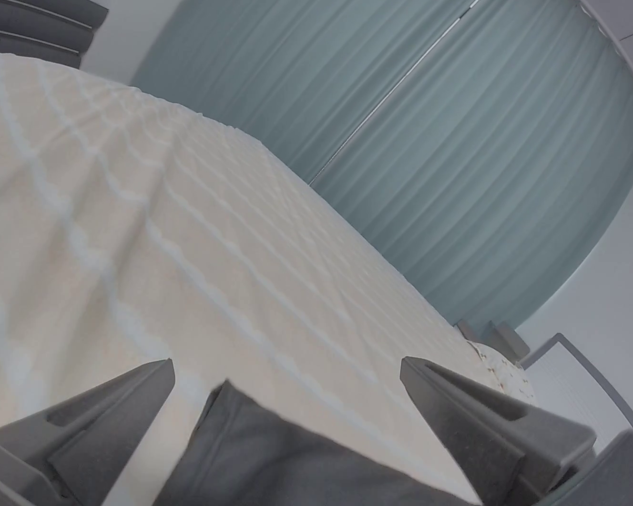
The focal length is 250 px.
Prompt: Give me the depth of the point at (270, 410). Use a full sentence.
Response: The distance from the camera to the point at (270, 410) is 15.0 cm.

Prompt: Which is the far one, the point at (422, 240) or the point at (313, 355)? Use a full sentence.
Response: When the point at (422, 240) and the point at (313, 355) are compared by camera distance, the farther is the point at (422, 240).

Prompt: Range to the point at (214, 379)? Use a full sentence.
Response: Measured from the camera, the point at (214, 379) is 14.0 cm away.

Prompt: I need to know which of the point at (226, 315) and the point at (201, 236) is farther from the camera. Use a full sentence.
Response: Between the point at (226, 315) and the point at (201, 236), the more distant from the lens is the point at (201, 236).

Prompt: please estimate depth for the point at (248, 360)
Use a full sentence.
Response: The point at (248, 360) appears at a camera distance of 17.3 cm.

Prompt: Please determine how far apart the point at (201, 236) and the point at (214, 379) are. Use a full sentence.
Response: The straight-line distance between the point at (201, 236) and the point at (214, 379) is 15.0 cm.

